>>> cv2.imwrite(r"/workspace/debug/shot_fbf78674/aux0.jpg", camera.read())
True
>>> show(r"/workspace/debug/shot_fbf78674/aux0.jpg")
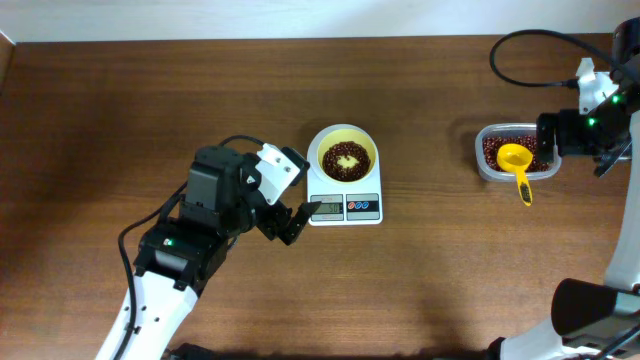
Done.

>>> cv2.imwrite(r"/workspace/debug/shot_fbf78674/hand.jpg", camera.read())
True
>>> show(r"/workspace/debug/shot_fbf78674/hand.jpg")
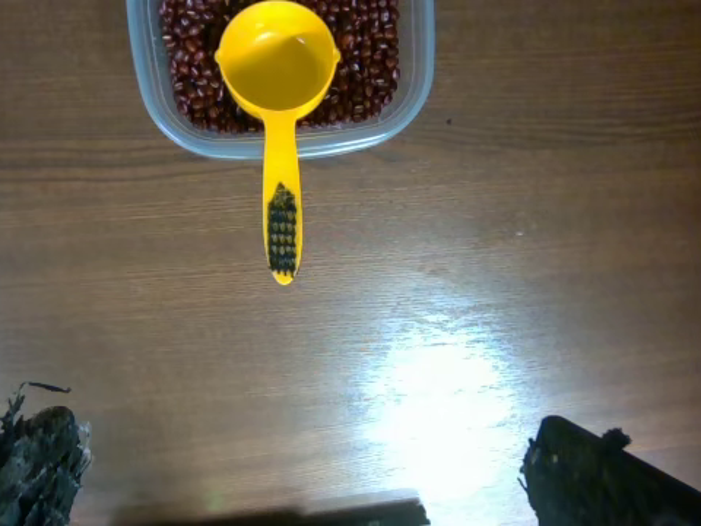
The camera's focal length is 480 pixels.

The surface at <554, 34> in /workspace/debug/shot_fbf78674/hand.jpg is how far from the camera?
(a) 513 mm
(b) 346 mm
b
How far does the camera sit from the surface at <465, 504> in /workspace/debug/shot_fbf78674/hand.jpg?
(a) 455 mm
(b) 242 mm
a
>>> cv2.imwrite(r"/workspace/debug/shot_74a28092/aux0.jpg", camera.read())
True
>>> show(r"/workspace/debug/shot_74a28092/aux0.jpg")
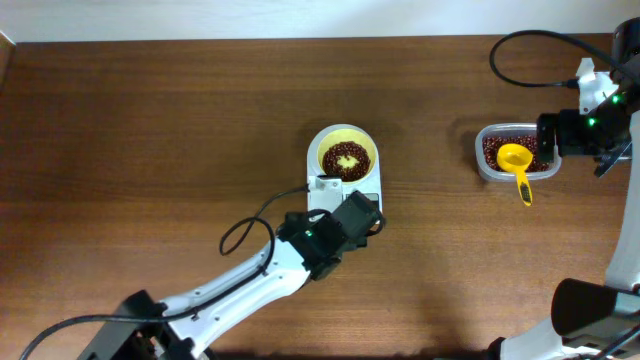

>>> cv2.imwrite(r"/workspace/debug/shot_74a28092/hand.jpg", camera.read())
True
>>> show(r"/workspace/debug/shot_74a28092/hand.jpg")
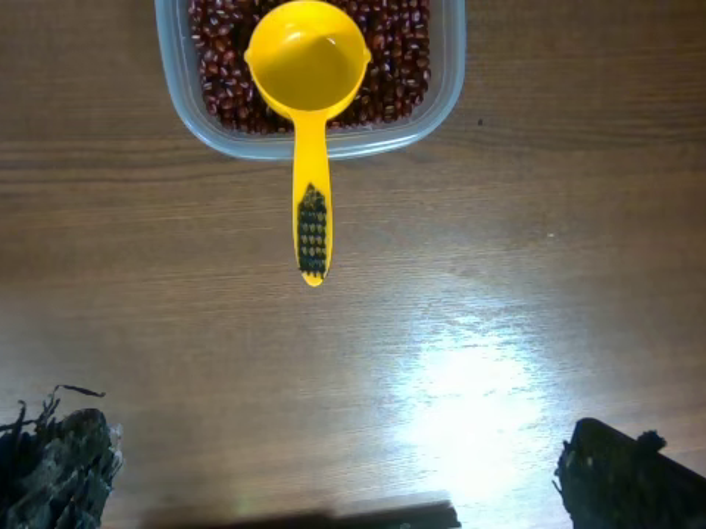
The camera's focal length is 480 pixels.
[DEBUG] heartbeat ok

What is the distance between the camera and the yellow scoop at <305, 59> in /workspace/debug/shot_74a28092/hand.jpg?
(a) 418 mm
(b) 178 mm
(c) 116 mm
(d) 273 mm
d
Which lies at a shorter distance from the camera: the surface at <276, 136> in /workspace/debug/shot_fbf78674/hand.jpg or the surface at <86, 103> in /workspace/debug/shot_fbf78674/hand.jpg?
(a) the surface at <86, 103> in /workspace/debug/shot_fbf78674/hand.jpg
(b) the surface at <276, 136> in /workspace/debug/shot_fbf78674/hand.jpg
b
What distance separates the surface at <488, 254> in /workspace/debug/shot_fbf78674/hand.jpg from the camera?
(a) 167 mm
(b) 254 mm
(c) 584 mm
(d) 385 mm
d
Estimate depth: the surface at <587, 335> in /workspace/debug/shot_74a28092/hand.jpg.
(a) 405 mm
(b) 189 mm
a
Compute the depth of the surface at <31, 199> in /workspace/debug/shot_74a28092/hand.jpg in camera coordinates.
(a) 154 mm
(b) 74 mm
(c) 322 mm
c
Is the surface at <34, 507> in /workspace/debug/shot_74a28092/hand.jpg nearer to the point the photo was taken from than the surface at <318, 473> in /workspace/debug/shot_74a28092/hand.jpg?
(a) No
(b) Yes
b
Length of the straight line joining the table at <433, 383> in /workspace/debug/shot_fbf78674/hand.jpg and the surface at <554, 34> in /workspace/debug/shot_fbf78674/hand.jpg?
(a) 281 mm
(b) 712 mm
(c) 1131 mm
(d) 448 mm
a
